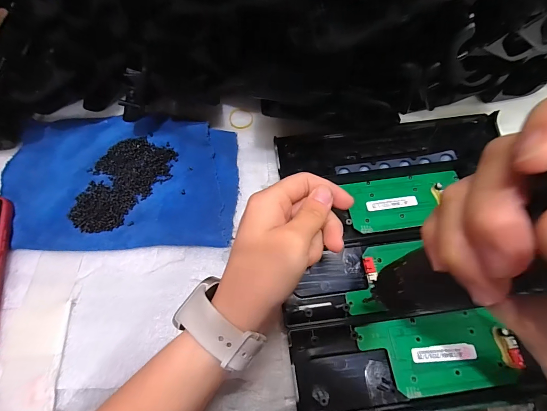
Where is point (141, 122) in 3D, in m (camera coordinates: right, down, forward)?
(-0.153, -0.097, 0.348)

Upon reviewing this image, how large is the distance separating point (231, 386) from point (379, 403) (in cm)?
11.5

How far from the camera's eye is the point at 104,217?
294mm

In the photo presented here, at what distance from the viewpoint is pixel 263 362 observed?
0.24 m

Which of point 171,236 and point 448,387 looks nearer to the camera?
point 448,387

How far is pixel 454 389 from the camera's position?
225 mm

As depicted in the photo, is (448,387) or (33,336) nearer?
(448,387)

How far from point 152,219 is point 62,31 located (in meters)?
0.19

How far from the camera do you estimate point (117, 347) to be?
0.819ft

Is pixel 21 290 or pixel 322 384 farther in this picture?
pixel 21 290

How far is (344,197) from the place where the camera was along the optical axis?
226 millimetres

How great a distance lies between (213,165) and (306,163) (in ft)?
0.33

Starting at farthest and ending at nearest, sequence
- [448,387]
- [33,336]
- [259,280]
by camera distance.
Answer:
[33,336]
[448,387]
[259,280]

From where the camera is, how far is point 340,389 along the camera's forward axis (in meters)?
0.23

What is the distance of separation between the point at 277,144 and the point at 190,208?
11.5 cm

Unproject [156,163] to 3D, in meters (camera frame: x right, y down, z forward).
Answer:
(-0.128, -0.045, 0.325)

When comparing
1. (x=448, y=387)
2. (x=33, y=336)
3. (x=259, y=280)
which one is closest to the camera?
(x=259, y=280)

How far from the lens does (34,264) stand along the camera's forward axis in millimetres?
284

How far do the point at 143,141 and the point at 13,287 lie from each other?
0.18m

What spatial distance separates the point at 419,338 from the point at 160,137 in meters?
0.32

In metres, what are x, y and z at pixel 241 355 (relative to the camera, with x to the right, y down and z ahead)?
(-0.019, 0.087, 0.173)

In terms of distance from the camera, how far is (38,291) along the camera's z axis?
0.27 meters

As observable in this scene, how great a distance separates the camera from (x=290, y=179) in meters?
0.21
